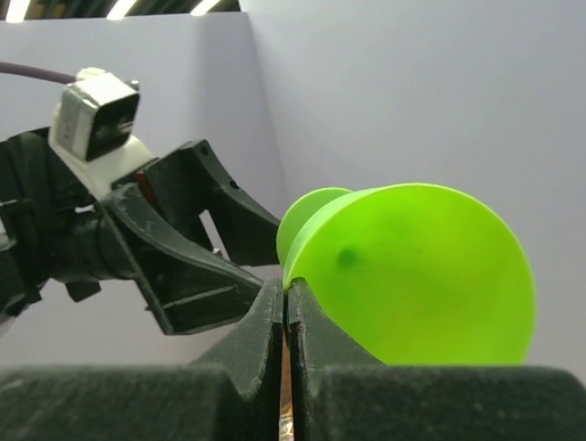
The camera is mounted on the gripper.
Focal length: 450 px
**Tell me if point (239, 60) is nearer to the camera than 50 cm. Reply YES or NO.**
NO

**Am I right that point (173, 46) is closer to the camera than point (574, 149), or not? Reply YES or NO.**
NO

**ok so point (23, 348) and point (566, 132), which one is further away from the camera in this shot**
point (23, 348)

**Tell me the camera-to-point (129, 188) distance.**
~26.2 cm

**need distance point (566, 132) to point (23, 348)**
~87.2 cm

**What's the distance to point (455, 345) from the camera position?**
~16.0 cm

